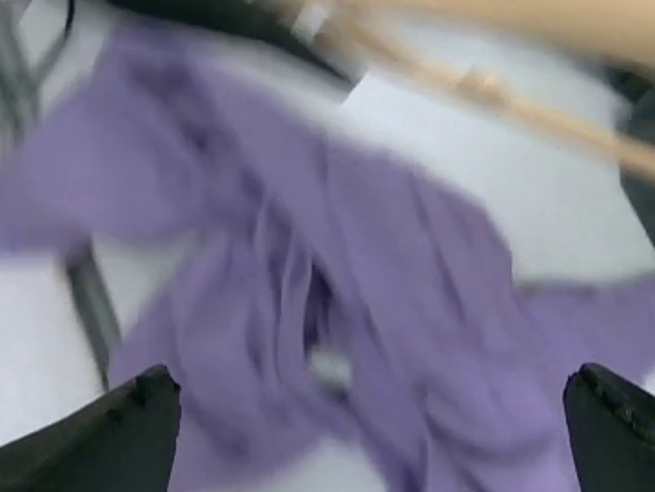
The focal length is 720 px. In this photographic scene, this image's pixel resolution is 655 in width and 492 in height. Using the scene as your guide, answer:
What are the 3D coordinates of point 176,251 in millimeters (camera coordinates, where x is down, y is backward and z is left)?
(4, -468, 96)

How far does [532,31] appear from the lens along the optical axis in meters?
0.11

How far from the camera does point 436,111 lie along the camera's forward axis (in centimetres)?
46.2

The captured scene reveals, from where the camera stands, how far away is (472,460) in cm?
34.6

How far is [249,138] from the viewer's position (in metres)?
0.41

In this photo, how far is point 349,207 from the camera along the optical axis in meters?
0.39

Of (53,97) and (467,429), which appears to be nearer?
(467,429)

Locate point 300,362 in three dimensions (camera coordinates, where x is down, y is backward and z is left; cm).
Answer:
(6.2, -37.9, 1.4)

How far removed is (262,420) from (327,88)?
22.1 cm

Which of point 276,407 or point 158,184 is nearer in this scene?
point 276,407

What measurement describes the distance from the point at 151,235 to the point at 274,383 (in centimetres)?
13.3

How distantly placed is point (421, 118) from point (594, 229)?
5.11 inches

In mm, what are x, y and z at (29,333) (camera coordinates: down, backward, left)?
(56, -466, 189)

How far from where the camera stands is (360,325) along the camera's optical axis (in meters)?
0.38

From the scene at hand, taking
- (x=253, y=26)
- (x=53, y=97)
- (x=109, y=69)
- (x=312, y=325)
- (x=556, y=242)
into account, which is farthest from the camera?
(x=53, y=97)

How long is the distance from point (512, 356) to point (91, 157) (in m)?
0.28

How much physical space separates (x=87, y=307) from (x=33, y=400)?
0.07m

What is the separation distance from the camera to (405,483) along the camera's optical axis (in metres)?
0.38

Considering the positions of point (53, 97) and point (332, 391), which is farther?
point (53, 97)

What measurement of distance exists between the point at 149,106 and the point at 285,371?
0.609 feet

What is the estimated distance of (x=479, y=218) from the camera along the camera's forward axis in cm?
41.9

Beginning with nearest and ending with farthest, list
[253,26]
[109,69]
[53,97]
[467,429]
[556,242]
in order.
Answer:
1. [253,26]
2. [467,429]
3. [556,242]
4. [109,69]
5. [53,97]

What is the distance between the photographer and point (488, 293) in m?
0.37
